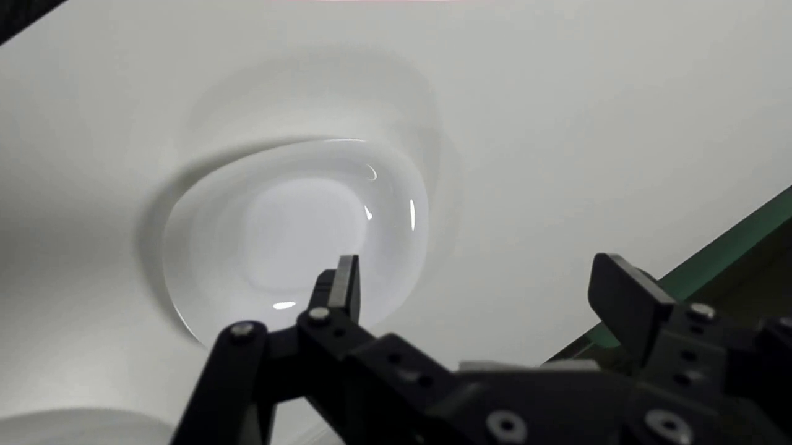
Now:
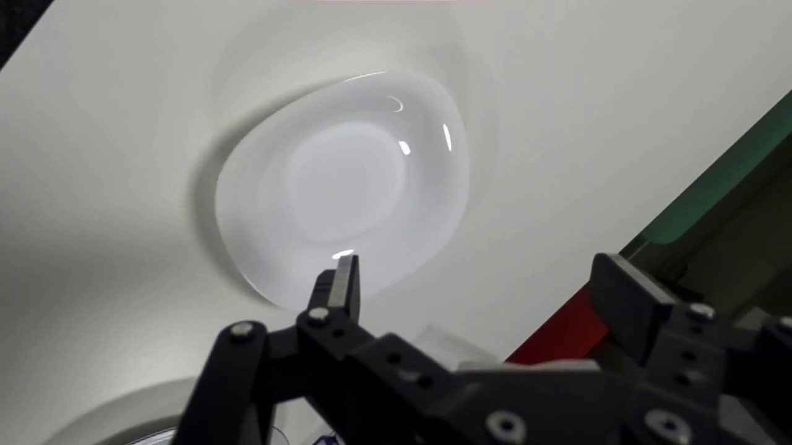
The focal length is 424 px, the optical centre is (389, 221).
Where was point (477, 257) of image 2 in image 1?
[423, 331]
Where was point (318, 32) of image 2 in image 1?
[306, 91]
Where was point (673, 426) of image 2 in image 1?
on the gripper
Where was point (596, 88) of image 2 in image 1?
[558, 193]
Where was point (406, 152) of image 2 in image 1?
[368, 217]
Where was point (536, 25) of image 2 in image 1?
[511, 127]
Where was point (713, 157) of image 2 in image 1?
[658, 276]
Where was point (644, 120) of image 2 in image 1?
[599, 230]
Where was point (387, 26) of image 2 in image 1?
[373, 100]
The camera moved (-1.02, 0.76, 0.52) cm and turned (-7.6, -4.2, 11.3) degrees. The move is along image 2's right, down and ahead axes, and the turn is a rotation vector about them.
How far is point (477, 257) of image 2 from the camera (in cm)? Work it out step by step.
Same point in image 1: (423, 331)
Lens distortion: small
Without the rotation = (423, 331) rotated by (7.6, 4.2, -11.3) degrees = (468, 262)
Shift in x = 468 − 477 = -9 px, too small to triangulate
Depth ≈ 51.7 cm
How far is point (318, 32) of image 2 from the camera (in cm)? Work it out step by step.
Same point in image 1: (306, 91)
Lens distortion: small
Without the rotation = (306, 91) rotated by (7.6, 4.2, -11.3) degrees = (304, 46)
Shift in x = 304 − 318 = -14 px
Pixels from centre = 304 − 389 = -85 px
Depth = (focal length × move right − pixels from centre × move ahead) ÷ shift = (424 × (-1.02) − (-85) × 0.52) ÷ (-14) = (-432.48 − (-44.2)) ÷ (-14) = -388.28 ÷ (-14) = 27.7 cm
